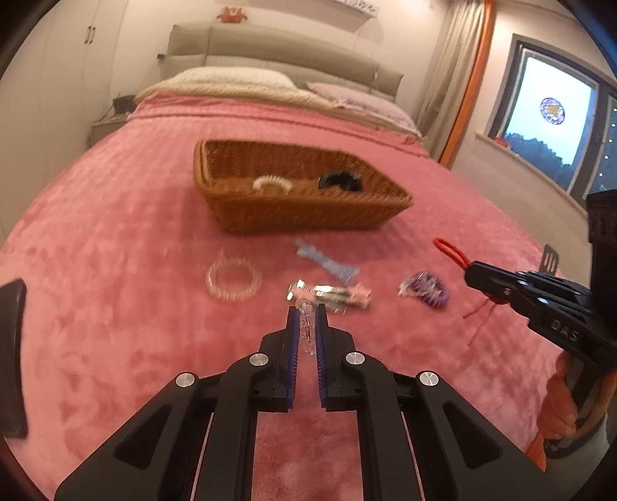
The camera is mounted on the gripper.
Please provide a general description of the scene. The photo shows a bedroom with a bed covered in a pink spread, on which a brown basket and several small hair accessories are placed. Pillows and a padded headboard are visible at the far end, with a curtain and a window to the right. The black fingers of a gripper extend into the foreground, and a hand holds a black device at the right edge.
Is it the case that the spot at column 154, row 365 is closer to the camera than the silvery-pink clip at pixel column 332, row 295? Yes.
Which of these is closer to the viewer: the spot at column 411, row 358 or the spot at column 388, row 120? The spot at column 411, row 358.
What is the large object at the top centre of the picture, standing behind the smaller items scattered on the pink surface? It is a brown, open-topped basket.
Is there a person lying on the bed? No, there is not.
